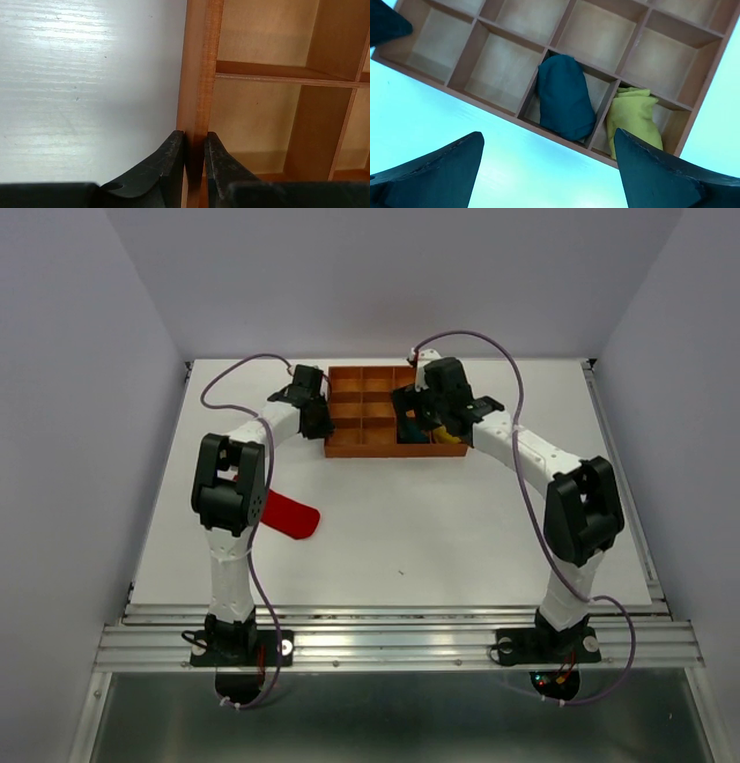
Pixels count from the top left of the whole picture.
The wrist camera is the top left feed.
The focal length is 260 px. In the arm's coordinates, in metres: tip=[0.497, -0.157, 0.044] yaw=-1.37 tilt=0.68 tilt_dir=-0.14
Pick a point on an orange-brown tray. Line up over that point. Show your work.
Orange-brown tray: at (201, 44)
Where the gripper would land: (194, 135)
Gap right in the picture ≈ -0.002 m
Gap up in the picture ≈ 0.051 m
Picture right, in the arm's axes = (cos(yaw), sin(yaw)) = (cos(-1.37), sin(-1.37)) = (0.199, -0.980)
Picture up, in the arm's axes = (-sin(yaw), cos(yaw)) = (0.980, 0.199)
Move = gap right * picture right + gap up * picture up = -0.002 * (0.199, -0.980) + 0.051 * (0.980, 0.199) = (0.050, 0.012) m
Target = tip + move = (0.497, -0.157) + (0.050, 0.012) = (0.547, -0.145) m
Length of the move = sqrt(0.050^2 + 0.012^2) = 0.051 m
Lined up before moving (within 0.02 m)? 0.051 >= 0.02, so no
